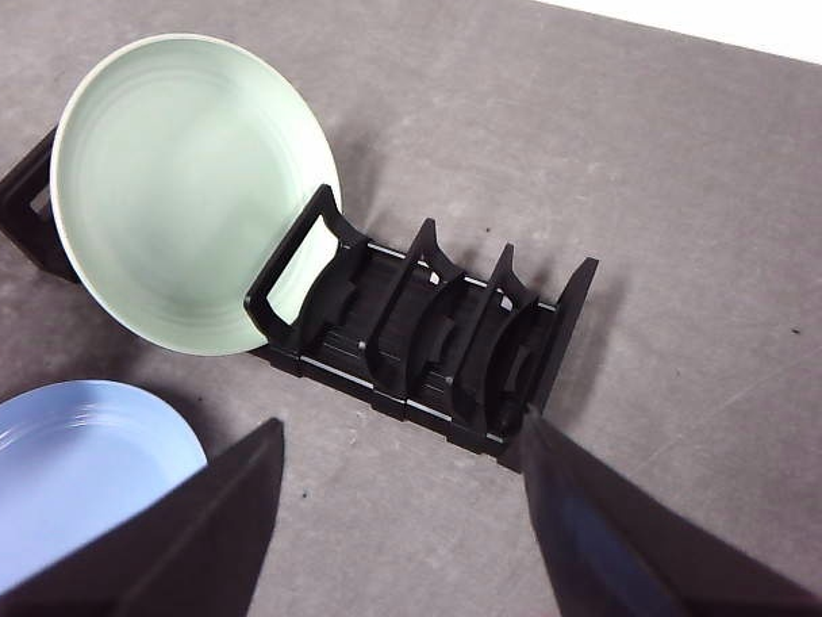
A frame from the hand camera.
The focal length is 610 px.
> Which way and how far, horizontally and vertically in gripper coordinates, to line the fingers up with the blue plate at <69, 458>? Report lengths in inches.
8.5 inches to the left and 6.8 inches down
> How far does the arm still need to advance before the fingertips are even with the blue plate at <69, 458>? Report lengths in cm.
22.7 centimetres
